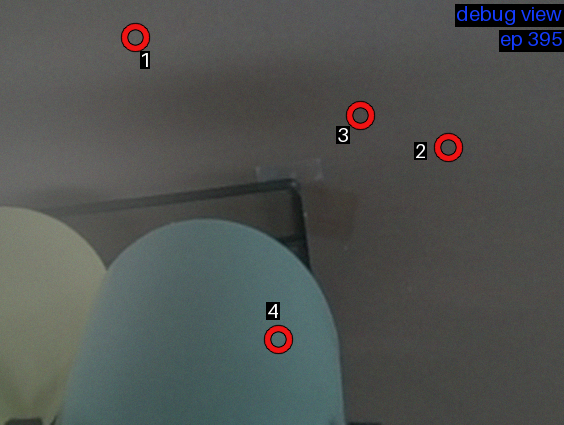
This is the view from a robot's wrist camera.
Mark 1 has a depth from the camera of 33.7 cm.
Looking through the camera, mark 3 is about 34.9 cm away.
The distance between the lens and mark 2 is 35.4 cm.
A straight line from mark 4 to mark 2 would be 20.5 cm long.
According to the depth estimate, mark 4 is 17.2 cm from the camera.
